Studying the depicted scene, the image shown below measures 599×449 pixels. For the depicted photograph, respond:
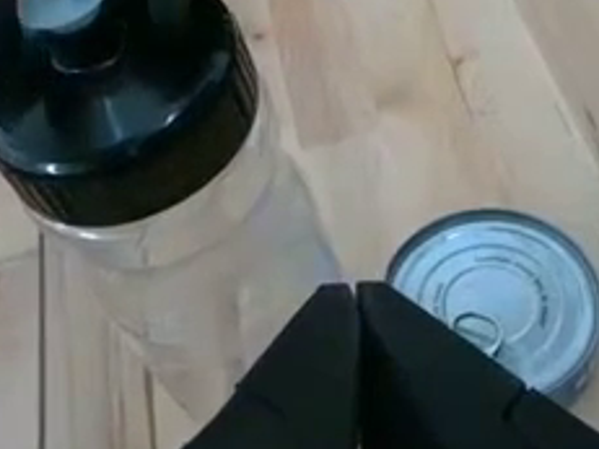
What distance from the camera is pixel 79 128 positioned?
178mm

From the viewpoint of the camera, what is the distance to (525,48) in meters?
0.44

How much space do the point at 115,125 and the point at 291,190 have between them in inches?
2.61

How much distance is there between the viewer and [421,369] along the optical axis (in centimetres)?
8.1

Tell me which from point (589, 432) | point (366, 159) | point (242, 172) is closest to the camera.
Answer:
point (589, 432)

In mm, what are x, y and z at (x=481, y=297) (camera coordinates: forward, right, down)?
(336, 71, 28)

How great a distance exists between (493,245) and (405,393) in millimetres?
274

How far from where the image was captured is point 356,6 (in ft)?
1.59

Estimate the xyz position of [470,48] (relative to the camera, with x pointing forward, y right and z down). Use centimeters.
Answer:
(44.9, 9.2, -9.5)

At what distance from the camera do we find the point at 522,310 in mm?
329

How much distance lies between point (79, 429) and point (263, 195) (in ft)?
0.68

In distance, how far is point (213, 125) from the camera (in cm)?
18.4

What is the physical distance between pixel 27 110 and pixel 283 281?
0.281ft

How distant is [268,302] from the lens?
0.762ft

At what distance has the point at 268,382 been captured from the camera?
7.7 cm

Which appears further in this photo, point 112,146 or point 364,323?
point 112,146

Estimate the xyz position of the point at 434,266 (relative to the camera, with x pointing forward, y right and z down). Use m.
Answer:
(0.347, 0.055, 0.017)

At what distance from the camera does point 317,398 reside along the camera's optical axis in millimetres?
74

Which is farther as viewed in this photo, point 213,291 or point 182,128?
point 213,291

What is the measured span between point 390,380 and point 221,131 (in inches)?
4.37

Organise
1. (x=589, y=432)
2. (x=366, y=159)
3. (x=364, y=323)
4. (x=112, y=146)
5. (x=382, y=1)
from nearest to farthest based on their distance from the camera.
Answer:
(x=589, y=432), (x=364, y=323), (x=112, y=146), (x=366, y=159), (x=382, y=1)

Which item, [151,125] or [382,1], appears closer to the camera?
[151,125]

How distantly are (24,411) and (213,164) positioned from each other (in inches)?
9.54
